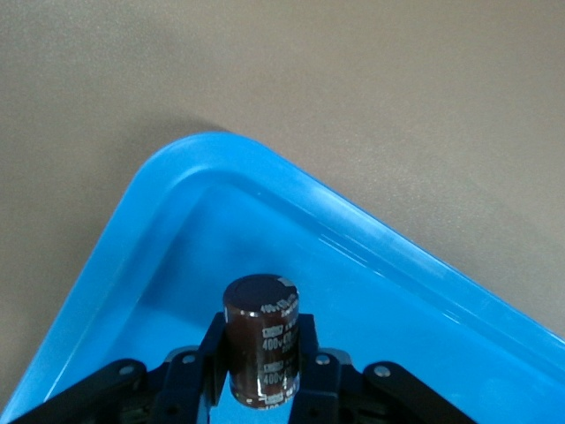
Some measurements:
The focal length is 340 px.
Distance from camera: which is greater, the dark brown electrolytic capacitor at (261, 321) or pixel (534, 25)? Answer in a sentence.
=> Of the dark brown electrolytic capacitor at (261, 321) and pixel (534, 25), the more remote from the camera is pixel (534, 25).
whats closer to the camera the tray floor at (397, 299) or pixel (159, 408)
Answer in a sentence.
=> Of the two, the tray floor at (397, 299) and pixel (159, 408), the one nearest the camera is pixel (159, 408).
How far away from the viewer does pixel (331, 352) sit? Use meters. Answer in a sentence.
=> The range from the camera to pixel (331, 352) is 0.127 meters.
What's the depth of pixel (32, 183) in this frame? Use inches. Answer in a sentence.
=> The depth of pixel (32, 183) is 6.0 inches.
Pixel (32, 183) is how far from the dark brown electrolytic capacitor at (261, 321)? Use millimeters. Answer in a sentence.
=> The estimated distance from pixel (32, 183) to the dark brown electrolytic capacitor at (261, 321) is 121 millimeters.
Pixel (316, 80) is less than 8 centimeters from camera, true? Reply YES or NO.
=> NO.
